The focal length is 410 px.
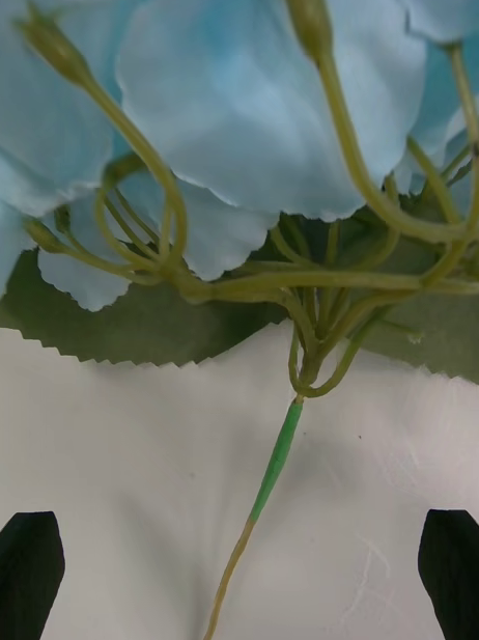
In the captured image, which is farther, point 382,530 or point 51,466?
point 51,466

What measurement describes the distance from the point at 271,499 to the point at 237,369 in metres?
0.05

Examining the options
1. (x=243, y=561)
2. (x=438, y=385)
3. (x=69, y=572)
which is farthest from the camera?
(x=69, y=572)

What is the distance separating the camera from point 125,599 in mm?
161

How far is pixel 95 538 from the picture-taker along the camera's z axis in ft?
0.52

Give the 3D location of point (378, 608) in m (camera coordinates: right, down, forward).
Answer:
(0.047, 0.098, 0.137)

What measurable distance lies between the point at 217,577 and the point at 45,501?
0.07 meters

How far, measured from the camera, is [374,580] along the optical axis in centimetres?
13.5

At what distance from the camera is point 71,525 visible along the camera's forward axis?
15.9 cm

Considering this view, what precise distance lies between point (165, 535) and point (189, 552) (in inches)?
0.42

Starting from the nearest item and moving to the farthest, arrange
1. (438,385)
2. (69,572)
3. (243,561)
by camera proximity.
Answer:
(438,385) < (243,561) < (69,572)

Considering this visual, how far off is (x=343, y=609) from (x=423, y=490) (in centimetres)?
5.5

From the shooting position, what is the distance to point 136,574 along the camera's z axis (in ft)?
0.52

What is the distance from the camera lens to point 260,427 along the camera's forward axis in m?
0.13

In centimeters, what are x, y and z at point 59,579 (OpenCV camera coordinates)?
(-4.4, 6.3, 9.7)

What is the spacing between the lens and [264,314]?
122 millimetres

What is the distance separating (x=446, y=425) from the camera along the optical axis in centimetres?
11.9

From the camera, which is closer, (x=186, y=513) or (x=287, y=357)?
(x=287, y=357)

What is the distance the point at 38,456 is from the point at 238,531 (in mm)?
81

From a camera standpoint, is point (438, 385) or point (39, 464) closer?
point (438, 385)

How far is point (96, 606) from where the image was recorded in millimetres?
165

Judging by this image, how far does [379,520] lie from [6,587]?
0.346 feet

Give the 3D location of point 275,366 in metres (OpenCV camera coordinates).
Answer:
(0.011, 0.014, 0.127)
